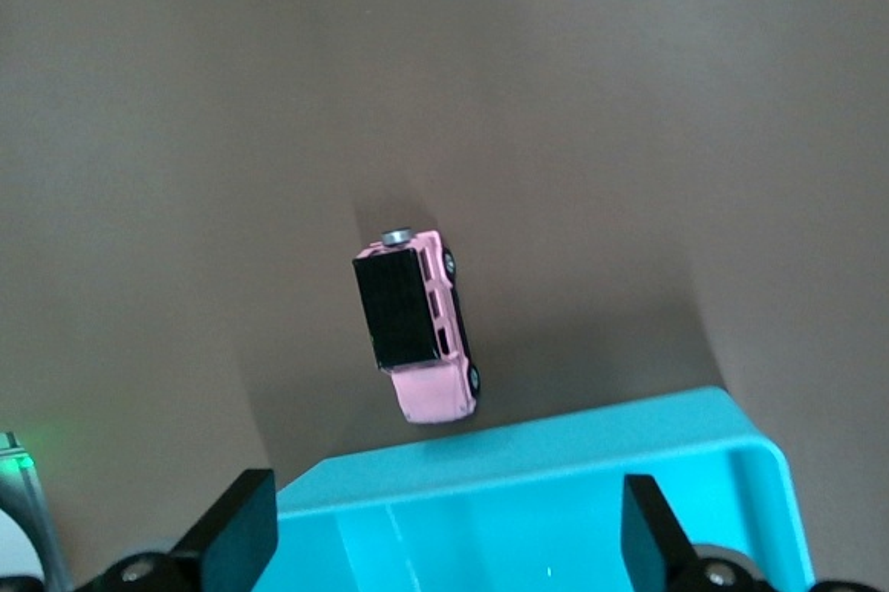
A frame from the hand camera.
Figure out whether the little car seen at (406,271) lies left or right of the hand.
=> left
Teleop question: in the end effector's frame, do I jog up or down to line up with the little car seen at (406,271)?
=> up
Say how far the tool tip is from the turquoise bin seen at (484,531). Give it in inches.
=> 11.3
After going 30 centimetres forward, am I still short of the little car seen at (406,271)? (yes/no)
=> no
